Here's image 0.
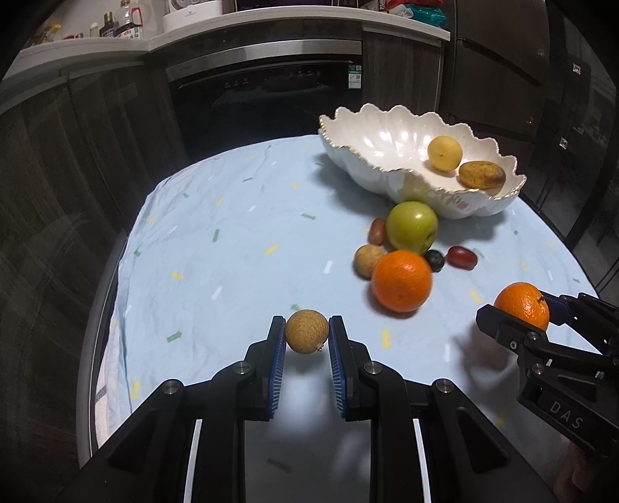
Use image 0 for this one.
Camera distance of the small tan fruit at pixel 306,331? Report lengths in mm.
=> 105 mm
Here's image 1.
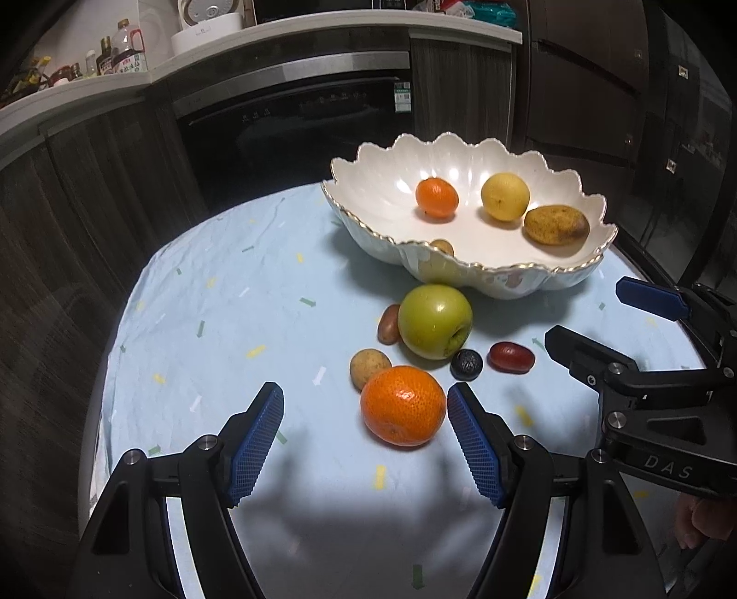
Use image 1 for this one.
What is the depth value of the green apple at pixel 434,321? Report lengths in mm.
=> 161 mm
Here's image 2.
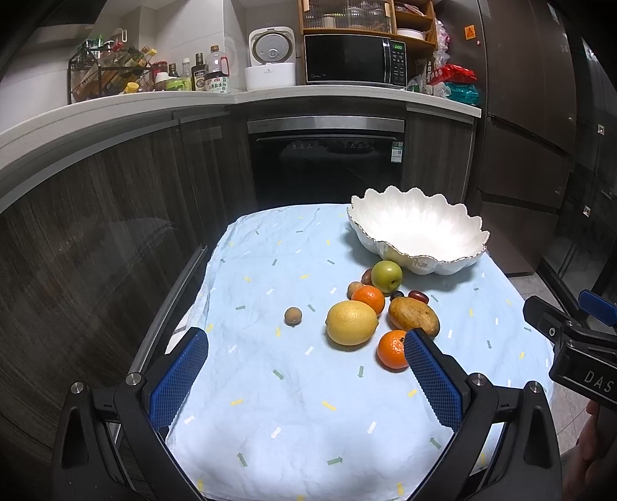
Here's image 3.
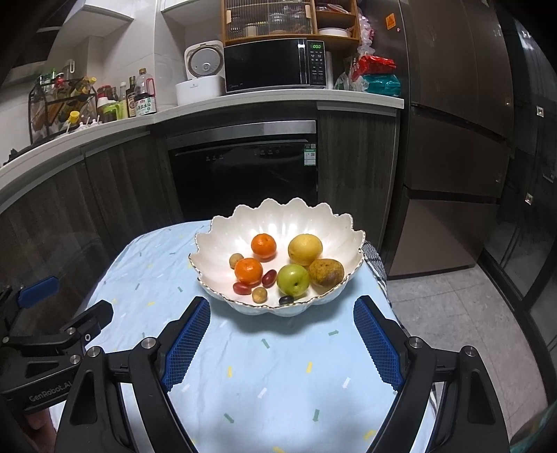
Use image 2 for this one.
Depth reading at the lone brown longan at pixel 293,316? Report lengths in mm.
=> 303 mm
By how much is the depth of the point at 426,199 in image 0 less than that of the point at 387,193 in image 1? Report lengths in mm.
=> 119 mm
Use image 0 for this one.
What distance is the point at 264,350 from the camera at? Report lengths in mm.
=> 89 mm
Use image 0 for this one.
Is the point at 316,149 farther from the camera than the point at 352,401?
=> yes
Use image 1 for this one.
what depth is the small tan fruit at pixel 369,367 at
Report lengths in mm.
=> 165 mm
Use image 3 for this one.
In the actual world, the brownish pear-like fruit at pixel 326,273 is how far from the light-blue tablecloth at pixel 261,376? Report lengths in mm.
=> 162 mm
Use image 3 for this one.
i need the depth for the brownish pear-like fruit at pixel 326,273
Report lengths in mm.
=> 289 mm
